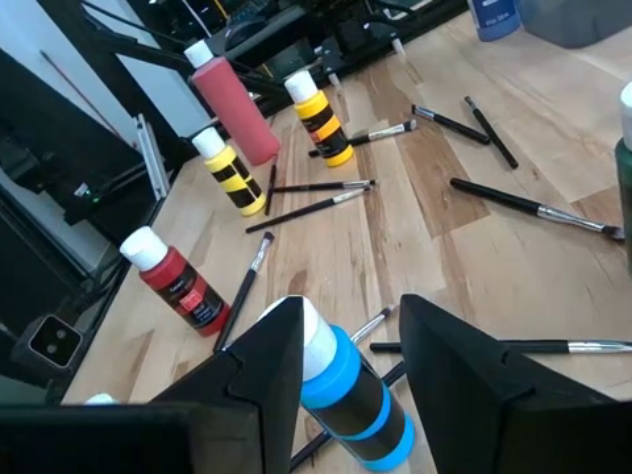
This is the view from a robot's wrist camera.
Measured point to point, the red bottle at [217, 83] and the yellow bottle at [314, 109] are 15.7 centimeters apart.
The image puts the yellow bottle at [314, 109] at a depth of 42.8 centimeters.
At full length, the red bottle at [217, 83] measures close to 16.4 centimeters.
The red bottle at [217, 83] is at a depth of 51.4 centimeters.
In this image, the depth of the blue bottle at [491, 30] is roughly 50.2 centimeters.
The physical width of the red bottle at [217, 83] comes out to 4.8 centimeters.
